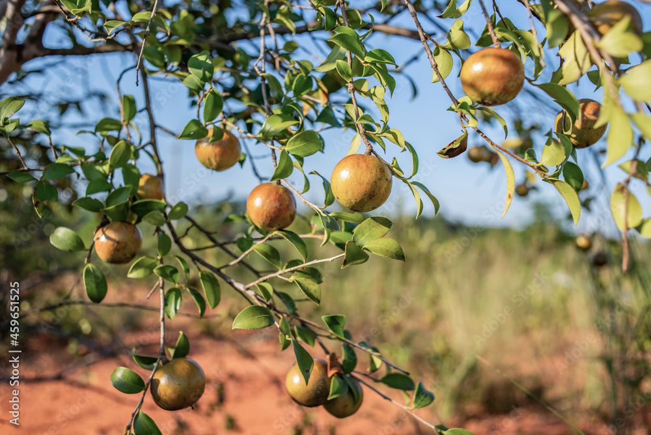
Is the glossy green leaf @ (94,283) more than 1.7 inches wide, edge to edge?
No
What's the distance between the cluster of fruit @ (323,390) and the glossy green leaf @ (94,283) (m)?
0.324
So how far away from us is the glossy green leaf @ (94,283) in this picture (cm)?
63.7
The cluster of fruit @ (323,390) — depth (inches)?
24.3
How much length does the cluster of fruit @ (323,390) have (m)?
0.102
